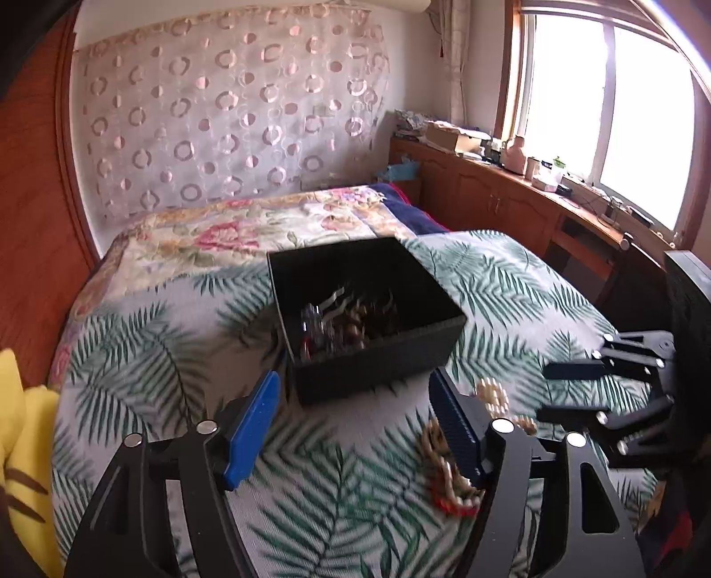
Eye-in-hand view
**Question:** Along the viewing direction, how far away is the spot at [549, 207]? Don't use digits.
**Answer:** One thousand twenty-one millimetres.

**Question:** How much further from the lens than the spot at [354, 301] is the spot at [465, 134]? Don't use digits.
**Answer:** One thousand one hundred fifty-nine millimetres.

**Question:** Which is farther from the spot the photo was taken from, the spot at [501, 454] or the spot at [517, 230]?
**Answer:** The spot at [517, 230].

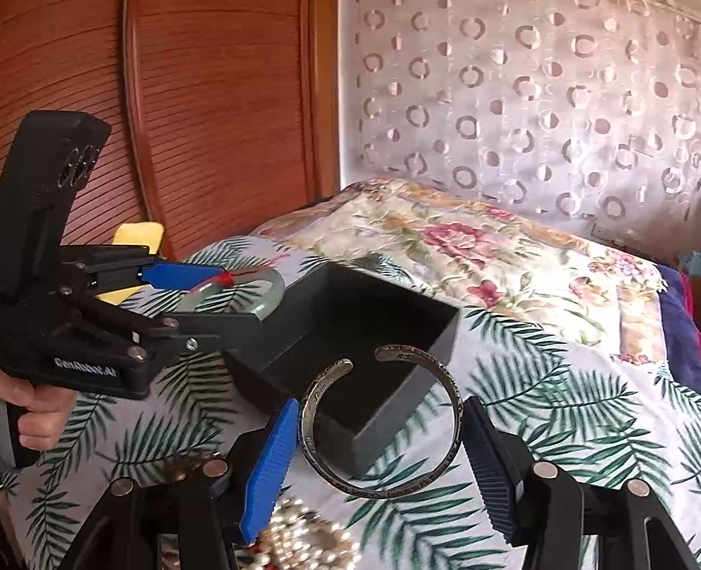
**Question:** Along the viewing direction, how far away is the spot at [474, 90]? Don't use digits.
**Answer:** One thousand six hundred forty-six millimetres.

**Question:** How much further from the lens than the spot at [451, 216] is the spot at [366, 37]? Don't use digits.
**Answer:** Five hundred twenty-nine millimetres.

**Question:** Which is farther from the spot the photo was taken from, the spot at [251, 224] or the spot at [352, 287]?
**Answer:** The spot at [251, 224].

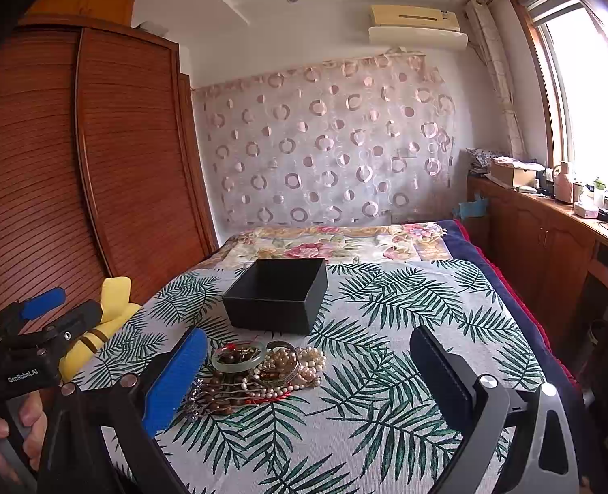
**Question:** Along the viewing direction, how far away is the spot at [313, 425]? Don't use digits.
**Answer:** Two hundred millimetres.

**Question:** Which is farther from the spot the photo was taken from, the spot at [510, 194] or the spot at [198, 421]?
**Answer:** The spot at [510, 194].

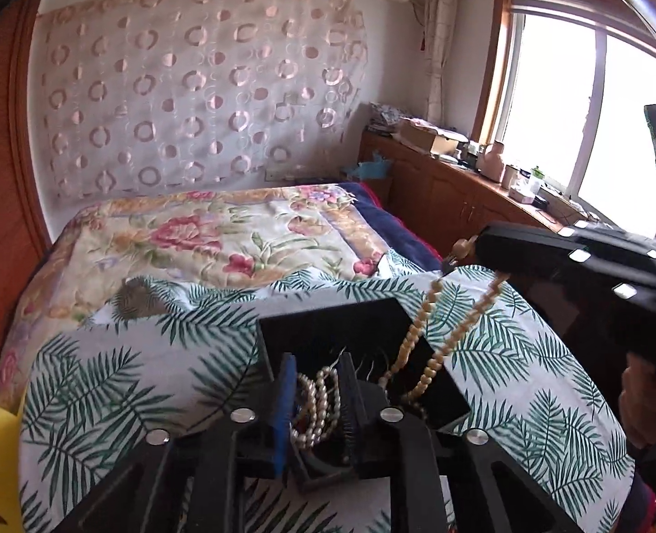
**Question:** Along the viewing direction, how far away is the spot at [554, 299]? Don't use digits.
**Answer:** One thousand seventy-five millimetres.

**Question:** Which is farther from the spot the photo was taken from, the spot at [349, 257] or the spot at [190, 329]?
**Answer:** The spot at [349, 257].

